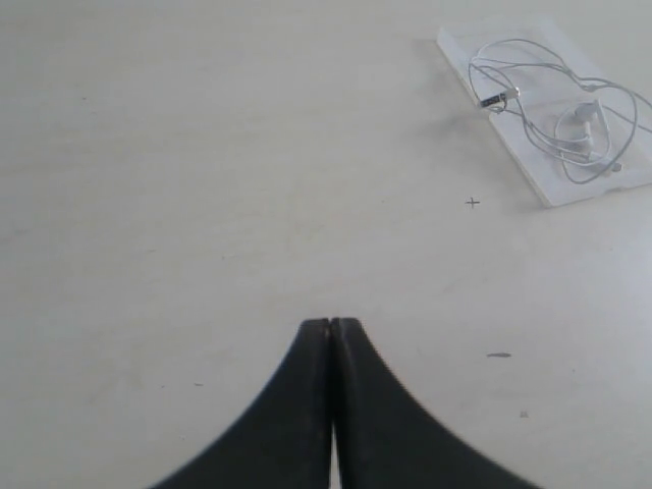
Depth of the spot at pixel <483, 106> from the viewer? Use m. Estimated at 0.380 meters.
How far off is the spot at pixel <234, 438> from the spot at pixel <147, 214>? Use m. 0.257 meters
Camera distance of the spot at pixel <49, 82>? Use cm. About 35.8 centimeters from the camera.
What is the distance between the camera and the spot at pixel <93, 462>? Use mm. That's 230 millimeters.
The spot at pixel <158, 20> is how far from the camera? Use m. I'd say 0.410 meters.
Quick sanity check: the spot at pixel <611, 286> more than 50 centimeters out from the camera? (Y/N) N
